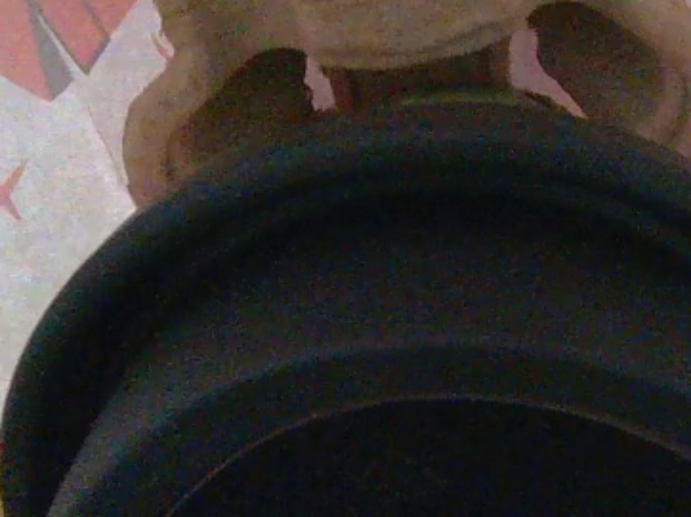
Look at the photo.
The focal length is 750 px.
- Give the 3D distance separating the point at (222, 187) and the point at (604, 239). Reply in plain English.
- 3.2cm
- From where this photo was taken, how far away is the point at (604, 239)? Reply in plain English.
- I'd say 5.9cm.
- How far are the point at (315, 199) and the point at (189, 298) from each other? Reply in plain English.
- Approximately 1.4cm.
- I'm wondering how far the point at (565, 348) is from the point at (333, 130). Reply in plain English.
- Best guess: 2.6cm.
- From where this photo was taken, how far away is the point at (390, 350)? Reply in plain English.
- 5.0cm.
- The point at (315, 199) — depth? Reply in plain English.
- Somewhere near 6.3cm.
- Say the depth of the point at (565, 348). Reply in plain English.
- It's 4.9cm away.
- Along the viewing direction, how far away is the point at (333, 130)? Reply in plain English.
- Looks like 6.1cm.
